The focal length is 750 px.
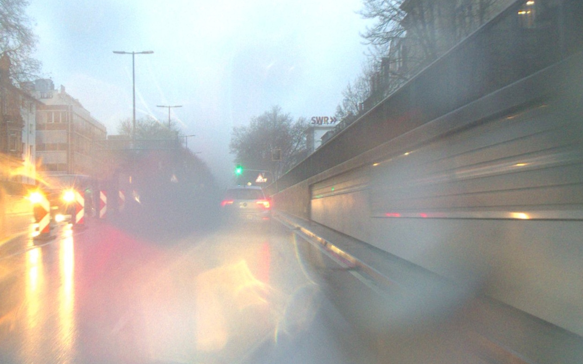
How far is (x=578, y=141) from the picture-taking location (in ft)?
22.3

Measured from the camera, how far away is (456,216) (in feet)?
34.9

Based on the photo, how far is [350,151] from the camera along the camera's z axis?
68.6 ft

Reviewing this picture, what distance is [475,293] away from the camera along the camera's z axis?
9652 millimetres

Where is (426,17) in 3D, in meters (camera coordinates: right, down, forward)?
(7.36, -8.59, 41.87)

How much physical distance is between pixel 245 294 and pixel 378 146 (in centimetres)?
754

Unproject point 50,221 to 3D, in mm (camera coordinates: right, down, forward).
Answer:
(-6269, 981, 19323)

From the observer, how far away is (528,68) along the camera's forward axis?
8.54 m

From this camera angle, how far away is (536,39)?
27.3 feet

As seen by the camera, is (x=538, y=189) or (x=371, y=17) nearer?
(x=538, y=189)

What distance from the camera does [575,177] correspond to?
6911mm

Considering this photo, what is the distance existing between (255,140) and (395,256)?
193ft

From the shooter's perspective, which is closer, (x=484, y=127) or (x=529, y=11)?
(x=529, y=11)

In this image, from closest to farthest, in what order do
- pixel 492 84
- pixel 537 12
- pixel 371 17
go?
pixel 537 12 → pixel 492 84 → pixel 371 17

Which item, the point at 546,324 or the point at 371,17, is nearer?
the point at 546,324

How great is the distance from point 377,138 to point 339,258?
9.60 ft

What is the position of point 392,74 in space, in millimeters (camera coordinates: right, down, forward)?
(5393, -5496, 40973)

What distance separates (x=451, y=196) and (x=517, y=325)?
10.1 feet

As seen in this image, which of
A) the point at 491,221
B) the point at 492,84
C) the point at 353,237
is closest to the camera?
the point at 491,221

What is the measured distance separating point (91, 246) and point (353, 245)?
10.2 m

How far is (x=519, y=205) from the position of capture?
827 cm

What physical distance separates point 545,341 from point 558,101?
213 cm

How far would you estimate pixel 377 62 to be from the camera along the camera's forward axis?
135 ft
